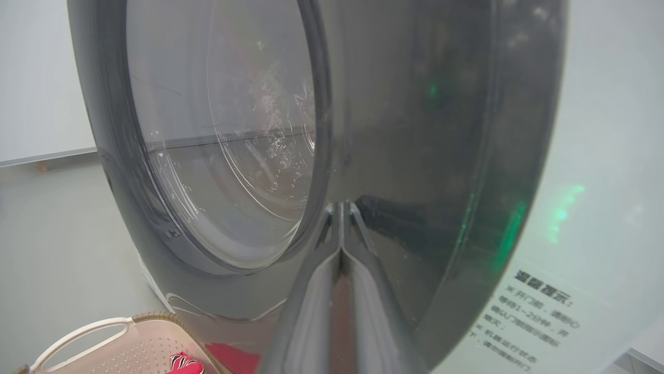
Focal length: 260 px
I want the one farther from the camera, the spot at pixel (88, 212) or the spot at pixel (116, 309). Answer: The spot at pixel (88, 212).
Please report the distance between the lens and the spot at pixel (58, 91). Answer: 78 centimeters.
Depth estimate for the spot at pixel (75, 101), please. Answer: 83 centimeters.
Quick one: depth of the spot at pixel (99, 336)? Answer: 36 centimeters.
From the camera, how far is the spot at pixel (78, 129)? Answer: 87 centimeters.
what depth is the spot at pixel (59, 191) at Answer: 81 centimeters.
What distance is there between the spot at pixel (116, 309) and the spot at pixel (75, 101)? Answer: 75 centimeters.
